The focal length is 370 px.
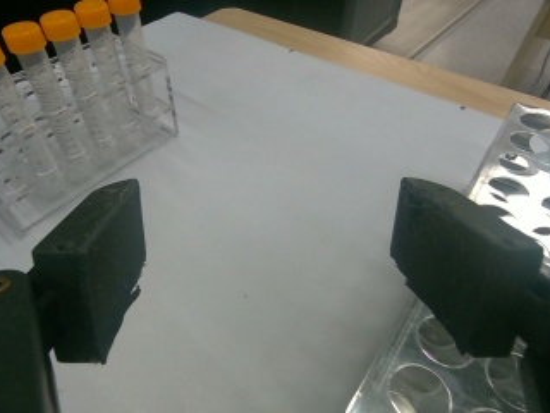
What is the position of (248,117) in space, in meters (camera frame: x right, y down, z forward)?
(-0.026, -0.084, 0.354)

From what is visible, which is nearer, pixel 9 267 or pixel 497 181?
pixel 497 181

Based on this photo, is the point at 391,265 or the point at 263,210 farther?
the point at 263,210

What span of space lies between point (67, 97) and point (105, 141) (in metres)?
0.04

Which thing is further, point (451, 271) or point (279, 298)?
point (279, 298)

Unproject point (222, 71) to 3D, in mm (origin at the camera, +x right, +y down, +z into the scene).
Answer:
(-59, -150, 412)

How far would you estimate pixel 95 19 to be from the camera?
8.88 inches

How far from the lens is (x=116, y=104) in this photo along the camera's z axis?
0.27 metres

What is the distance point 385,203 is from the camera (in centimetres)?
28.4

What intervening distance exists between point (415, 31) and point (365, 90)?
2025 mm

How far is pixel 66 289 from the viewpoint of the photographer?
0.07 metres

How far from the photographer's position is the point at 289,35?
1.720 ft

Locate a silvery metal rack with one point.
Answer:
[513,214]

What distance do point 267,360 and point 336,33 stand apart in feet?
4.91

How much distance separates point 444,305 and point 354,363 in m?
0.14

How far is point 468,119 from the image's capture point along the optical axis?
14.11 inches

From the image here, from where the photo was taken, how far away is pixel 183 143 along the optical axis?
0.33m

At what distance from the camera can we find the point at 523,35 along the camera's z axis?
2096mm
